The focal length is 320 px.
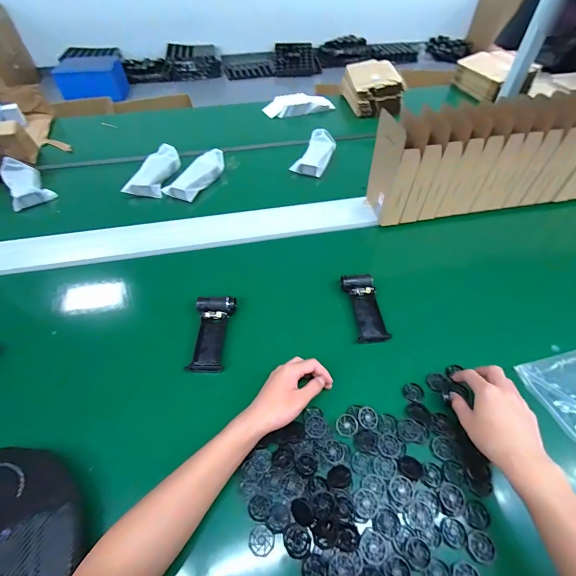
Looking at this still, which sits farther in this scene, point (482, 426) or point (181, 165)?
point (181, 165)

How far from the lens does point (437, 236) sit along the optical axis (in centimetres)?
81.5

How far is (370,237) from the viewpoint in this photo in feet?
2.733

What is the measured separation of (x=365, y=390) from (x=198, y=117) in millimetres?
1110

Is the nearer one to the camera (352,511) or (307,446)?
(352,511)

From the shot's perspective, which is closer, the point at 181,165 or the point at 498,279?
the point at 498,279

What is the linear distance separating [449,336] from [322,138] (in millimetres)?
691

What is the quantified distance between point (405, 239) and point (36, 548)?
0.870 meters

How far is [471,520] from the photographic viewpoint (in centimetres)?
40.6

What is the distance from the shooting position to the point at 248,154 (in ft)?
3.308

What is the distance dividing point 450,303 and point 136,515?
0.779 m

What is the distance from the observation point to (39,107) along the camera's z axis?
45.63 inches

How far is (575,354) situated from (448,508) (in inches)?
14.36

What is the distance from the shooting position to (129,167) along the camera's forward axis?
1.059 meters

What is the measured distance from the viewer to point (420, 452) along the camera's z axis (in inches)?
17.89

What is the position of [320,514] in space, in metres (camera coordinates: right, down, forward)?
(0.041, 0.284, 0.397)

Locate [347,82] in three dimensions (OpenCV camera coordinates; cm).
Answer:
(23.0, -78.8, 121.7)

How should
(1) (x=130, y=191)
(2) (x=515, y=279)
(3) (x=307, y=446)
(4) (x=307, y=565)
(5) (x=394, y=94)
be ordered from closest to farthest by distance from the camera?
(4) (x=307, y=565) → (3) (x=307, y=446) → (2) (x=515, y=279) → (1) (x=130, y=191) → (5) (x=394, y=94)

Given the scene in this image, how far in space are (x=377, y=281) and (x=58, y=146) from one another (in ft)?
3.466

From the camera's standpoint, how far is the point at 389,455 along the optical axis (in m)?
0.443

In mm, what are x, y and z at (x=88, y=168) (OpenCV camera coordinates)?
(-609, -366, 971)

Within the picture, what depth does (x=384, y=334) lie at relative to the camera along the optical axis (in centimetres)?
57.4

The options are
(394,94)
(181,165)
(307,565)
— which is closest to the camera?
(307,565)
